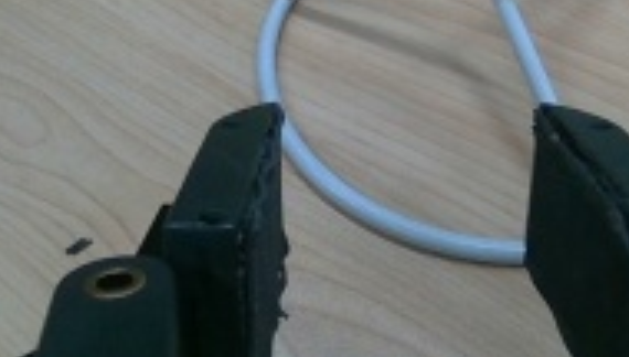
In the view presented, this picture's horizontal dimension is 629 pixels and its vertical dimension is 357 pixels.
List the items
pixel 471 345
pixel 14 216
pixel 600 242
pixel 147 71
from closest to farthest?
pixel 600 242
pixel 471 345
pixel 14 216
pixel 147 71

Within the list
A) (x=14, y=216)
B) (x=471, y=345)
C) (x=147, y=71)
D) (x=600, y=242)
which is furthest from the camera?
(x=147, y=71)

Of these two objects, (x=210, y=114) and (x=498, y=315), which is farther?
(x=210, y=114)

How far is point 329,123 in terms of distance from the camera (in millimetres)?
198

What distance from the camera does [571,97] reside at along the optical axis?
20.2cm

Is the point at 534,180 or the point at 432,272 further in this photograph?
the point at 432,272

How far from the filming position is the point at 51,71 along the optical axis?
0.697ft

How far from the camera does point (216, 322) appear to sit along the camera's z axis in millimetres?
76

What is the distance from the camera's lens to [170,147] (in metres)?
0.195

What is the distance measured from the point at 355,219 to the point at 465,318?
1.41 inches

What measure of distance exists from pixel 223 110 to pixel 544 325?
10.1 centimetres

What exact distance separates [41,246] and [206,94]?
0.197 feet

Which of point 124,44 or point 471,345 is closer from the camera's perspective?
point 471,345

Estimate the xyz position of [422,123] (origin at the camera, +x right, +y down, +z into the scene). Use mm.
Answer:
(30, -15, 198)

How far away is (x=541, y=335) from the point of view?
16.2 cm

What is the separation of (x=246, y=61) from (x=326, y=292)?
7.8 centimetres

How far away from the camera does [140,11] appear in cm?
22.7

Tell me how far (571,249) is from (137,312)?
51 millimetres

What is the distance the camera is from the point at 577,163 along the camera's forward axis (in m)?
0.085

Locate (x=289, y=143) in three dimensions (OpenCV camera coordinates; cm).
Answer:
(-0.6, -0.9, 19.0)

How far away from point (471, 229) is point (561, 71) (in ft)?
0.208

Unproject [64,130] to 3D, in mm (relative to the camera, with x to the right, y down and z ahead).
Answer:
(-68, -13, 199)

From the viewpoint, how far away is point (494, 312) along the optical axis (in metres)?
0.166
